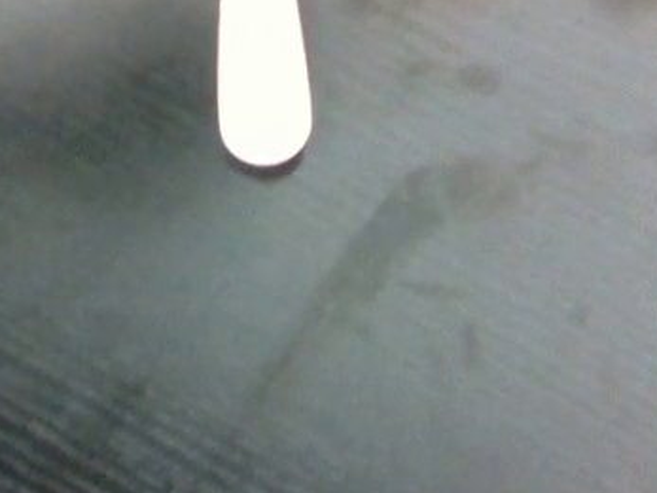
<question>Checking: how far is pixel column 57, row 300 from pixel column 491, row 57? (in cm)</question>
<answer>It comes to 13.0 cm.</answer>
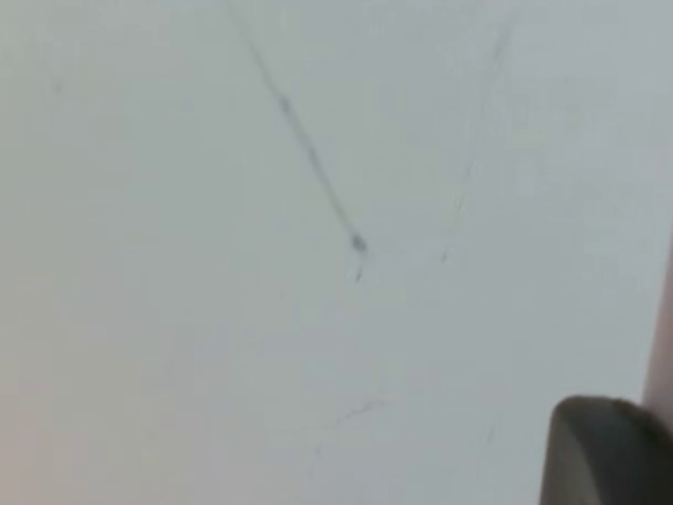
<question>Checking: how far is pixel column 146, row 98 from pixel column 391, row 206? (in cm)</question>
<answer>It comes to 8.6 cm.</answer>
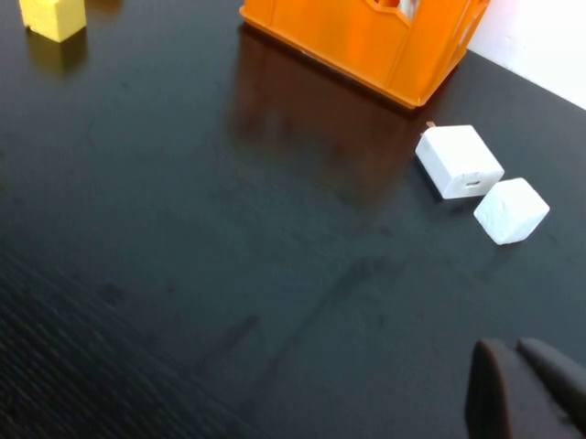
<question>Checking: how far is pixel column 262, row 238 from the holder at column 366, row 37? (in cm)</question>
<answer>It comes to 21.3 cm.</answer>
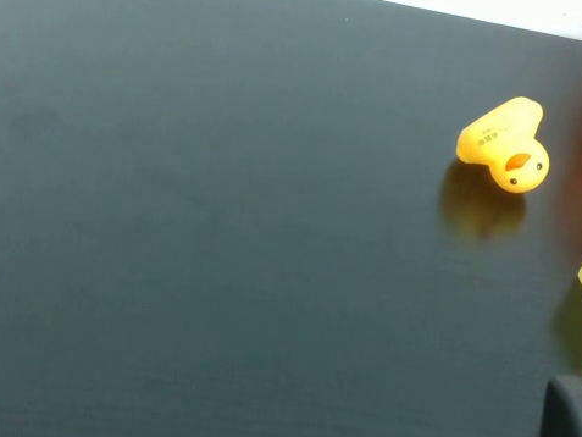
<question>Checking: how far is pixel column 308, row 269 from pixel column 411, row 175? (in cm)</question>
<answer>It comes to 10.4 cm.</answer>
